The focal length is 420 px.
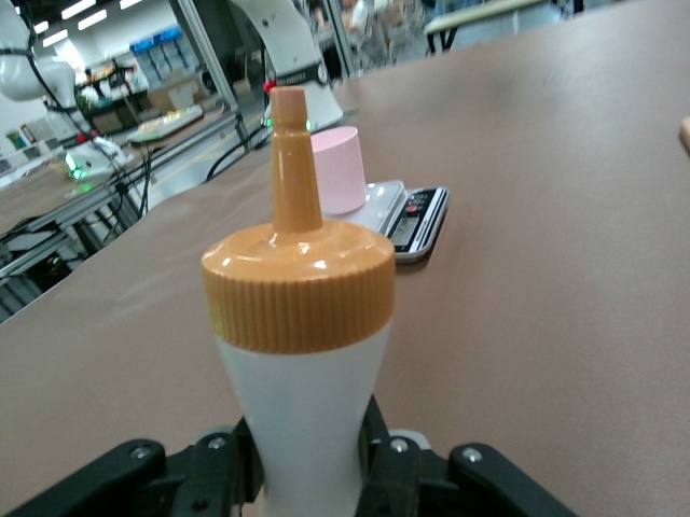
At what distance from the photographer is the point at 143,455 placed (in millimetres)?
108

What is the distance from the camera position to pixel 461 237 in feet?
1.452

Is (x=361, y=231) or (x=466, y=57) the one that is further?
(x=466, y=57)

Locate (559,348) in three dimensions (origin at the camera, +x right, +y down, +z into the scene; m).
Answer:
(0.148, 0.062, 0.290)

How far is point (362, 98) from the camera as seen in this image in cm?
120.0

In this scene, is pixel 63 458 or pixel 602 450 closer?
pixel 602 450

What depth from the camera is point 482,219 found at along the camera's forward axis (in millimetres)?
460

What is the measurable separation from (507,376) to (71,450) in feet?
1.178

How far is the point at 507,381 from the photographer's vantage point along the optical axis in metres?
0.280

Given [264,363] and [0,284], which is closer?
[264,363]

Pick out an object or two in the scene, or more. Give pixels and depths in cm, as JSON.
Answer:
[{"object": "bottle", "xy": [307, 355], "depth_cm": 8.6}]

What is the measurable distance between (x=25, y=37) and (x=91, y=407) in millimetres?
1484

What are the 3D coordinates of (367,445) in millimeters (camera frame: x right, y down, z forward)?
(6, 54, 121)

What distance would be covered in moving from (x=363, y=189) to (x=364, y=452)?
38.7cm

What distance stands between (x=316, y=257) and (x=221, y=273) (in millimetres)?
20

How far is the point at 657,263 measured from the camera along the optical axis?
12.91 inches

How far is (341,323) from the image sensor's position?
0.086 m

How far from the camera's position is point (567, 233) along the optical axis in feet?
1.293
